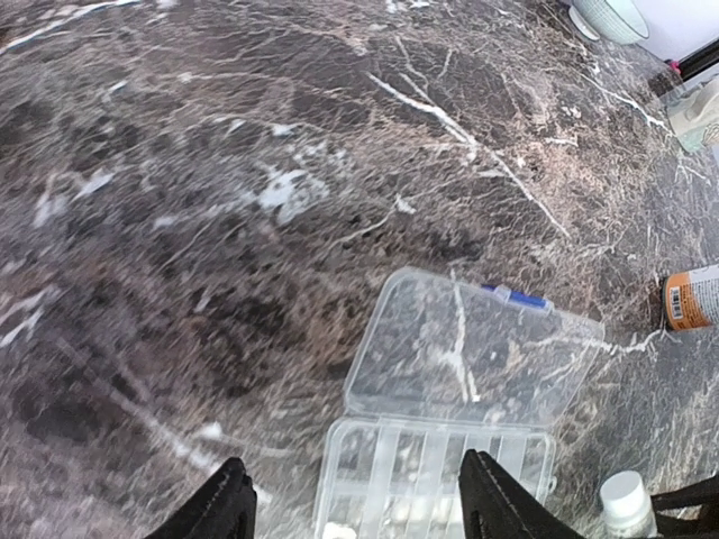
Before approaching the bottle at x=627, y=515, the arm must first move 17 centimeters to the right and 11 centimeters down.
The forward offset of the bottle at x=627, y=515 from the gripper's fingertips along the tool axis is 2 centimeters.
